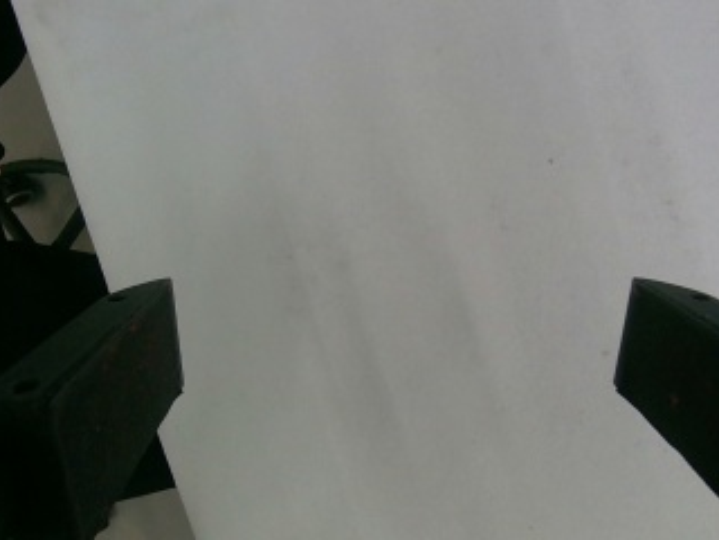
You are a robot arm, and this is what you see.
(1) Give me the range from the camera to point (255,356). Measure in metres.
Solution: Around 0.178 metres.
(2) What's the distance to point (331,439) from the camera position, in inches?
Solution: Depth: 7.1 inches.
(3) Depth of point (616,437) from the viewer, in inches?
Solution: It's about 7.0 inches away.
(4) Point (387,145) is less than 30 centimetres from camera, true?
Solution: Yes.
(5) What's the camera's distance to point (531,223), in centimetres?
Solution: About 17.3 centimetres from the camera.
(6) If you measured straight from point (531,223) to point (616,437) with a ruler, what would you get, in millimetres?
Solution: They're about 85 millimetres apart.
